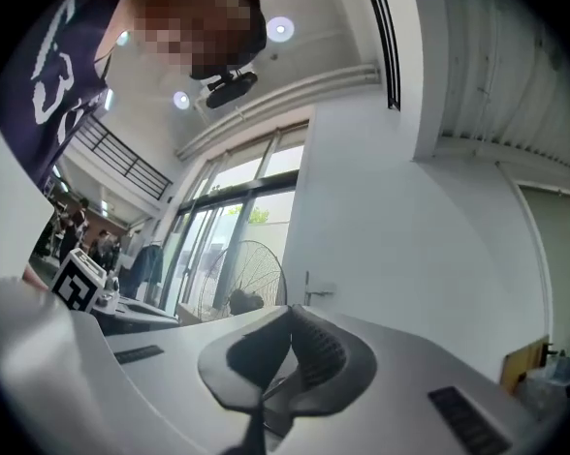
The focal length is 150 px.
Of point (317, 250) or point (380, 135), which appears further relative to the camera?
point (380, 135)

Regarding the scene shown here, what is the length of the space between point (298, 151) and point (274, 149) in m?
0.666

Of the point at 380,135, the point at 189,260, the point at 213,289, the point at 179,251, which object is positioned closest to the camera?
the point at 380,135

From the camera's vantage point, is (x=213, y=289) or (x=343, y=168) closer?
(x=343, y=168)

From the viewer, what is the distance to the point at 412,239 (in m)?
0.849

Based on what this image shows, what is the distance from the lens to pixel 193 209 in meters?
2.994

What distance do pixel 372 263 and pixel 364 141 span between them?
4.737 ft

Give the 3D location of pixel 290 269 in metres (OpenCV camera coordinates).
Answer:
(0.042, 0.335, 1.133)

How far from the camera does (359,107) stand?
191.8 cm

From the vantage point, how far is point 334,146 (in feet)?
5.384

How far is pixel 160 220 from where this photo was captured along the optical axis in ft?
10.312

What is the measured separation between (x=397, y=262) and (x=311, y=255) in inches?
24.85

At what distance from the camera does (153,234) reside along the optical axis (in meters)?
2.967

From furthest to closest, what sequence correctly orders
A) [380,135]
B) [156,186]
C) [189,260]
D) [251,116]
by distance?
[156,186], [251,116], [189,260], [380,135]

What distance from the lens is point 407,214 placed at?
93.8 centimetres

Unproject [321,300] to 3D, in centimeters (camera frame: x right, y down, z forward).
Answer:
(25.0, 50.5, 92.7)

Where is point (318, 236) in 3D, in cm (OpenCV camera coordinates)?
(27.3, 7.5, 117.4)

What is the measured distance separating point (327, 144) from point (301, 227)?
1.230m

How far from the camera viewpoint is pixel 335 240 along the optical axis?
3.598 ft

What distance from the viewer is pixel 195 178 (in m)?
3.941

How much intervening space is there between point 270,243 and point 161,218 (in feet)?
11.007

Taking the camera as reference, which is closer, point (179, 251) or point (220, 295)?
point (220, 295)

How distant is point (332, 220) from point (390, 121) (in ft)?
5.757
